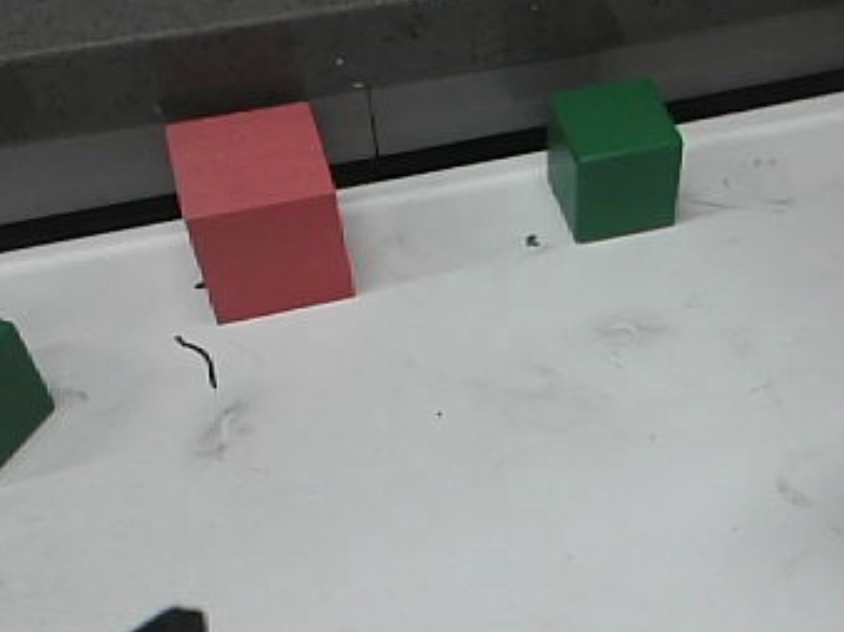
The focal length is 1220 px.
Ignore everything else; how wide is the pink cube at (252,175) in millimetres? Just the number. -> 57
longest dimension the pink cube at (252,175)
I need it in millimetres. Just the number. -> 82
